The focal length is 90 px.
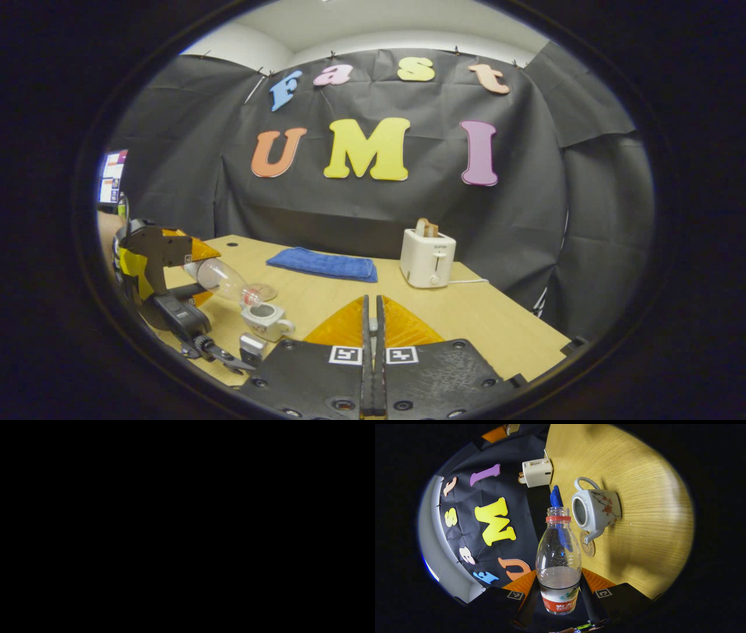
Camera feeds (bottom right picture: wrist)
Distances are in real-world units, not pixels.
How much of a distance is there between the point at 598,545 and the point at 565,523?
14.4 cm

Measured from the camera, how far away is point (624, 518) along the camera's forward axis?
0.372ft

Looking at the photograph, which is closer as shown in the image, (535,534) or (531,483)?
(531,483)

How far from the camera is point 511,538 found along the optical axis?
577 millimetres

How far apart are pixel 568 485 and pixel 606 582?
317 mm

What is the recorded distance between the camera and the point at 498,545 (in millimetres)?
582

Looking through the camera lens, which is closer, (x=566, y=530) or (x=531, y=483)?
(x=566, y=530)

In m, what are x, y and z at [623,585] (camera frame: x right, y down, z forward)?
(0.064, 0.063, 0.061)

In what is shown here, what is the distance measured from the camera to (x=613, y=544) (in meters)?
0.153

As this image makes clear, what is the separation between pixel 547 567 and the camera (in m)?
0.092

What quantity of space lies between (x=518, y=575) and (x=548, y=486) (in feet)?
2.731

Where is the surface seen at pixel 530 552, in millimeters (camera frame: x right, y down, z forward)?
(-206, 171, 613)

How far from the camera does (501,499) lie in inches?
19.84

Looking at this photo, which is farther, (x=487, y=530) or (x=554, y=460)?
(x=487, y=530)

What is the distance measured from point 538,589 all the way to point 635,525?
0.163 m

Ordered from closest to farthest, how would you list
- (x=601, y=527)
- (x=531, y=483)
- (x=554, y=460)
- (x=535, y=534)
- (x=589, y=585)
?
1. (x=589, y=585)
2. (x=601, y=527)
3. (x=554, y=460)
4. (x=531, y=483)
5. (x=535, y=534)

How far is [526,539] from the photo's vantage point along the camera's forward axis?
59.1 cm

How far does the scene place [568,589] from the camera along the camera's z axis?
8.8 cm

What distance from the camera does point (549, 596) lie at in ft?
0.296

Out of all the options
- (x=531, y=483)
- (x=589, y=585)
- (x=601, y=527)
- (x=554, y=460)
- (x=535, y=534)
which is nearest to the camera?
(x=589, y=585)

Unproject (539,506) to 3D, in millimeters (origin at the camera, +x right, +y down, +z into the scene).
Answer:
(-130, -177, 564)

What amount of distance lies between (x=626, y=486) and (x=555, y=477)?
0.379m

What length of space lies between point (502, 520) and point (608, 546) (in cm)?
62.2
